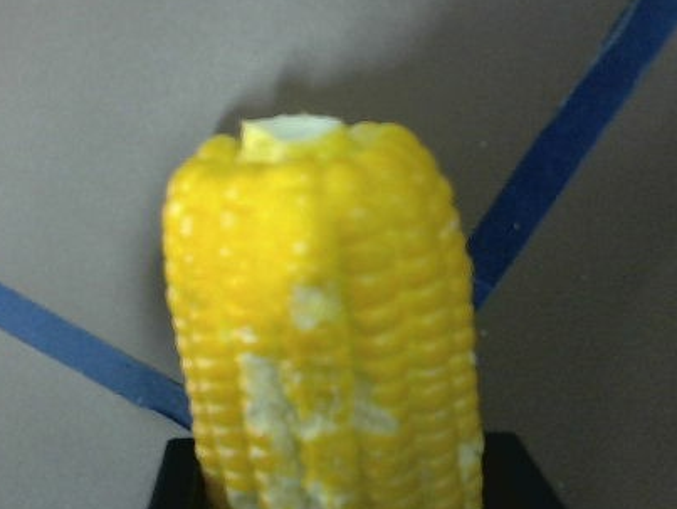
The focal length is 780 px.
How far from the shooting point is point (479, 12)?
0.147 meters

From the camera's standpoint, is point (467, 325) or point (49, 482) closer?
point (467, 325)

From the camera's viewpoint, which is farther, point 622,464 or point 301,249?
point 622,464

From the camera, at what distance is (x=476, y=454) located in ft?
0.460

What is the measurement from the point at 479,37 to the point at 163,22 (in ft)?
0.201

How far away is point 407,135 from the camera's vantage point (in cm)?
12.8

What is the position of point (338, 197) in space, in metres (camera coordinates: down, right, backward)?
(-0.009, 0.000, -0.117)

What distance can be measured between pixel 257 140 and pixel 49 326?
0.253ft

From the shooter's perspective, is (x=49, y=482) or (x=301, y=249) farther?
(x=49, y=482)

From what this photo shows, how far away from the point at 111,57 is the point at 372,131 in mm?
59

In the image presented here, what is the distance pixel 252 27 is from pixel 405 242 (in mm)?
58

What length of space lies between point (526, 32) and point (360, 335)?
0.068m

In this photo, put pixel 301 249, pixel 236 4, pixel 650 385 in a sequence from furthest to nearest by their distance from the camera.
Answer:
pixel 650 385
pixel 236 4
pixel 301 249

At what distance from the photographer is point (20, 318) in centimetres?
17.1

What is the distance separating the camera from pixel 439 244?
12.5cm

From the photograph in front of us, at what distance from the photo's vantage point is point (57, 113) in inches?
6.12

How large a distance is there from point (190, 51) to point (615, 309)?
101 millimetres

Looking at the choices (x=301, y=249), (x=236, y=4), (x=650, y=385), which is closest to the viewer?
(x=301, y=249)

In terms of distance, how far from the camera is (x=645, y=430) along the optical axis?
173 millimetres

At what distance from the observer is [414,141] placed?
128 mm

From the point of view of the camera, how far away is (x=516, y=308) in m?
0.165

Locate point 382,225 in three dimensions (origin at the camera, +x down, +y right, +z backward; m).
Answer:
(-0.004, 0.007, -0.119)

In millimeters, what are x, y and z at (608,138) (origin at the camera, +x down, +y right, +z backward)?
(-23, 52, -154)
